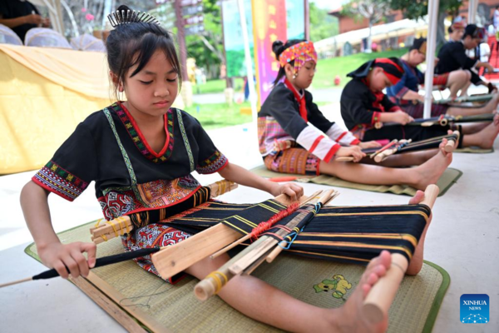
Looking through the camera, the woven textile with stripes @ (323, 227) is about 0.947 m away.
